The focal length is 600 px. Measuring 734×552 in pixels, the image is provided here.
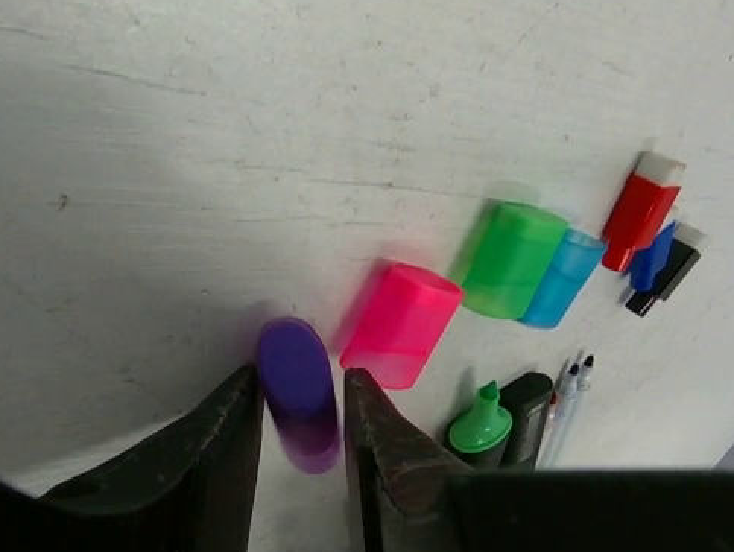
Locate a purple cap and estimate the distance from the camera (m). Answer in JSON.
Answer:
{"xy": [298, 376], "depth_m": 0.137}

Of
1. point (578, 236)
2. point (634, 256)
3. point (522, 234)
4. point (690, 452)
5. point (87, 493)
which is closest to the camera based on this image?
point (87, 493)

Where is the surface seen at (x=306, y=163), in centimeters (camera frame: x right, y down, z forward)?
(-1.3, -2.3, 12.5)

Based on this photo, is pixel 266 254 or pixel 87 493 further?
pixel 266 254

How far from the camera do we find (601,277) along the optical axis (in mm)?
238

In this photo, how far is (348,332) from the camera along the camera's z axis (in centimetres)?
16.1

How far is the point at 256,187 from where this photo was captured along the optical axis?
121mm

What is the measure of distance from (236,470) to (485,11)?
109mm

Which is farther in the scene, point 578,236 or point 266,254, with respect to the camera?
point 578,236

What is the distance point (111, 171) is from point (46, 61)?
0.066ft

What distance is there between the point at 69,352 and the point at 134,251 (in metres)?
0.025

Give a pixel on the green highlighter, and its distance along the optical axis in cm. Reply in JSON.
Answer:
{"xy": [482, 421], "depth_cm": 21.6}

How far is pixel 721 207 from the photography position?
10.71 inches

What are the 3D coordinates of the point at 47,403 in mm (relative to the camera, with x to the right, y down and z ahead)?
(-66, 26, 116)

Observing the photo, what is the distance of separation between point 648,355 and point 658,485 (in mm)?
315

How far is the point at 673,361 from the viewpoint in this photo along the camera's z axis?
35.3cm

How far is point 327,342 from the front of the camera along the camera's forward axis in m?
0.158

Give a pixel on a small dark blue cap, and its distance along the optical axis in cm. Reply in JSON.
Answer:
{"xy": [655, 256], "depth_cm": 22.8}

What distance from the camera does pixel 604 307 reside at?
10.05 inches

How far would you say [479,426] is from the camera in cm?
21.6
